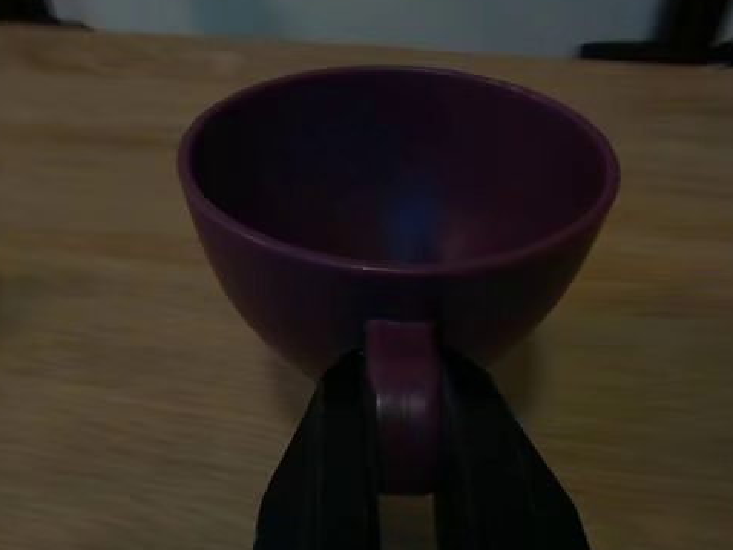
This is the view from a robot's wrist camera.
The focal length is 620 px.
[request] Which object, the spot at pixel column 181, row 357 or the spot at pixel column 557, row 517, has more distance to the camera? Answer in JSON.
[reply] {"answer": "spot at pixel column 181, row 357"}
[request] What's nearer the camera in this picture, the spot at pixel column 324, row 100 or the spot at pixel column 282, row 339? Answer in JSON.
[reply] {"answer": "spot at pixel column 282, row 339"}
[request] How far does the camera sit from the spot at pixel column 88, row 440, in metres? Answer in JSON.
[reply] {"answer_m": 0.173}
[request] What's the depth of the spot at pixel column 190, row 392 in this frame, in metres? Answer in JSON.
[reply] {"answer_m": 0.186}
